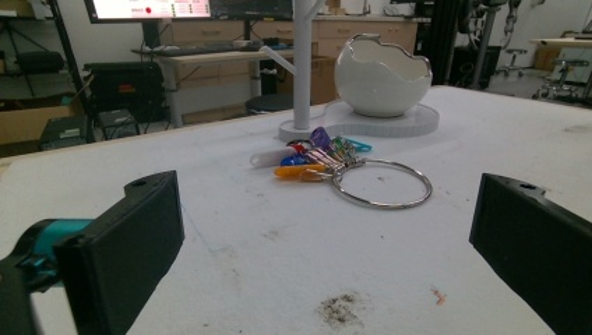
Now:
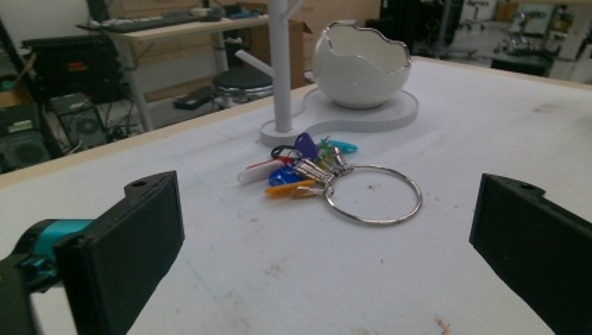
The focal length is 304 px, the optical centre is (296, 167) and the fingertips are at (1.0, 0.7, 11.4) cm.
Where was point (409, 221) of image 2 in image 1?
[416, 207]
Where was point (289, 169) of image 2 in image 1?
[301, 157]
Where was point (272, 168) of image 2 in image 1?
[285, 154]
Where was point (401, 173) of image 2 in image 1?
[413, 169]
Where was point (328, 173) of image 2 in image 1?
[339, 162]
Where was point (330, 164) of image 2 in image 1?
[342, 156]
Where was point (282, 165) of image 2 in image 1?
[295, 152]
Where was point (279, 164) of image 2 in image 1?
[292, 150]
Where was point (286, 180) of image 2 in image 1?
[296, 163]
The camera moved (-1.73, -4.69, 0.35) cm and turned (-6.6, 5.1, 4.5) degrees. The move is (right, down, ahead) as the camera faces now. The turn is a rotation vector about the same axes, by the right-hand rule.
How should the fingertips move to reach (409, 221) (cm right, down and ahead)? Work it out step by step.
Match in image 1: (416, 207)
Lens distortion: small
Without the rotation = (416, 207) rotated by (6.6, -5.1, -4.5) degrees = (386, 163)
Shift in y = 163 − 221 = -58 px
Pixels from centre = 163 − 167 = -4 px
Depth = (focal length × move down − pixels from centre × move ahead) / shift = (304 × (-4.69) − (-4) × 0.35) / (-58) = (-1425.76 − (-1.4)) / (-58) = -1424.36 / (-58) = 24.6 cm
Right of the camera = (x − centre x) × depth / focal length = (409 − 296) × 24.6 / 304 = 9.1 cm
Down from the camera = (y − centre y) × depth / focal length = (221 − 167) × 24.6 / 304 = 4.4 cm
Offset = (right, down, depth) − fingertips = (9.1, 4.4, 24.6) − (1.0, 0.7, 11.4) = (8.1, 3.7, 13.2) cm
Between the fingers? no
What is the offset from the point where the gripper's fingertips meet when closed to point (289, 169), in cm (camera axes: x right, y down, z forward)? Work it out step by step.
Match in image 1: (301, 157)
Lens distortion: small
Without the rotation = (301, 157) rotated by (6.6, -5.1, -4.5) degrees = (272, 122)
Shift in y = 122 − 169 = -47 px
Pixels from centre = 122 − 167 = -45 px
Depth = (focal length × move down − pixels from centre × move ahead) / shift = (304 × (-4.69) − (-45) × 0.35) / (-47) = (-1425.76 − (-15.75)) / (-47) = -1410.01 / (-47) = 30.0 cm
Right of the camera = (x − centre x) × depth / focal length = (289 − 296) × 30.0 / 304 = -0.7 cm
Down from the camera = (y − centre y) × depth / focal length = (169 − 167) × 30.0 / 304 = 0.2 cm
Offset = (right, down, depth) − fingertips = (-0.7, 0.2, 30.0) − (1.0, 0.7, 11.4) = (-1.7, -0.5, 18.6) cm
Between the fingers? no
